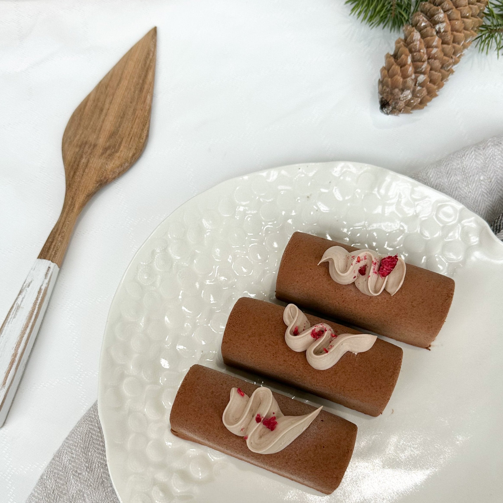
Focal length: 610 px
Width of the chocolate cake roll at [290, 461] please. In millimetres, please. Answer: 43 millimeters
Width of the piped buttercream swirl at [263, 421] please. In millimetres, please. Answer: 35 millimeters
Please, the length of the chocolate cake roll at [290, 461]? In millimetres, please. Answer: 108 millimeters
